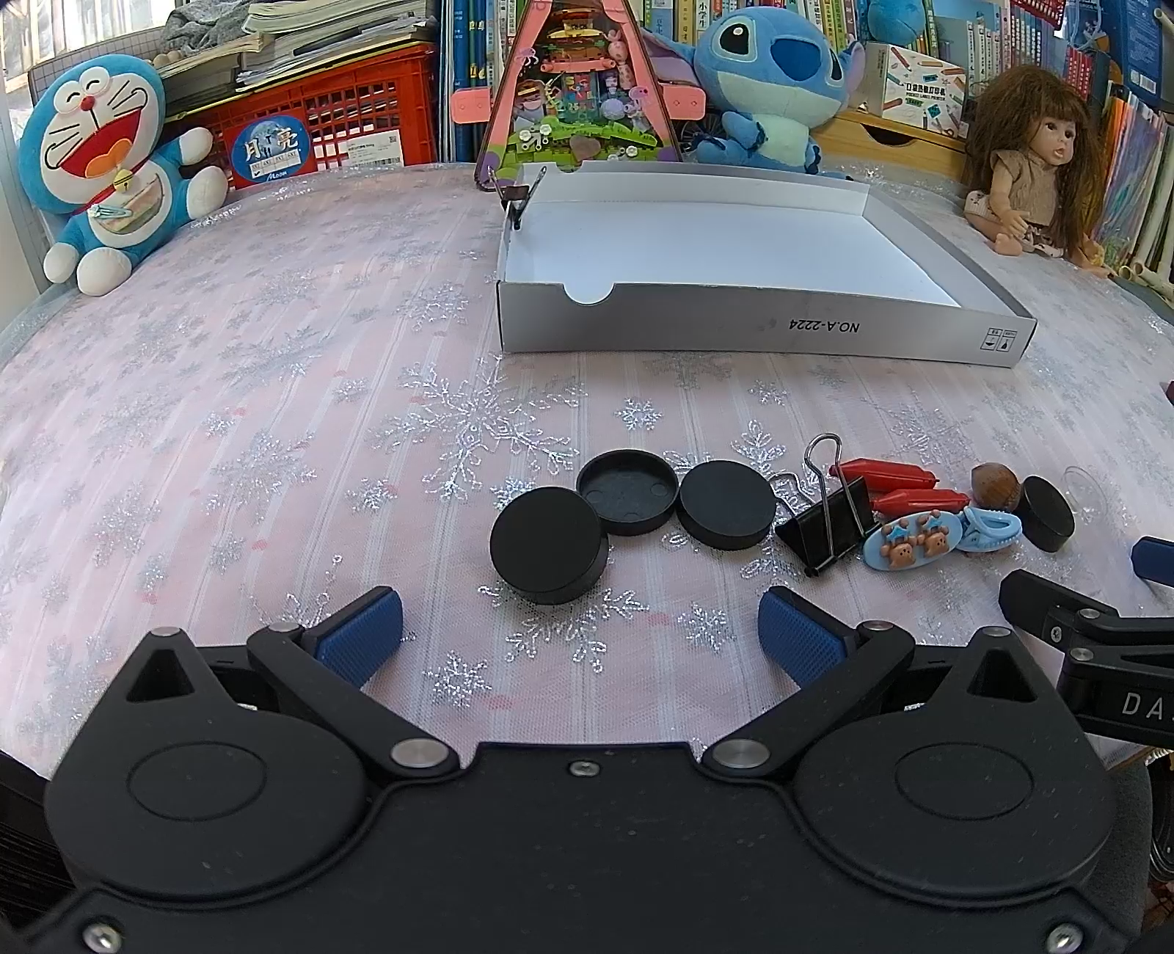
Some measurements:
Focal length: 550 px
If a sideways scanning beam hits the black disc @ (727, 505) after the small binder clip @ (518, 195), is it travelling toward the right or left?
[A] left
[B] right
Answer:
B
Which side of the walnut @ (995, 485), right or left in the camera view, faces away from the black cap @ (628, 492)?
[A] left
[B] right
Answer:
B
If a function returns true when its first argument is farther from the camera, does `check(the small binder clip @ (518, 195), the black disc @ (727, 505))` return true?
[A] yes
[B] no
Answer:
A
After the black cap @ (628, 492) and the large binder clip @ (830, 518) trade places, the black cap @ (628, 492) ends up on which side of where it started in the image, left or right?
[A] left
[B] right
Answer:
B
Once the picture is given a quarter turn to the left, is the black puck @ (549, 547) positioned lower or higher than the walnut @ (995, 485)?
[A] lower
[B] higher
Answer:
A
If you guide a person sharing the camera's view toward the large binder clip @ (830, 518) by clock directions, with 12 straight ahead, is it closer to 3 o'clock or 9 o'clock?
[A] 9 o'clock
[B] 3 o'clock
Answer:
B
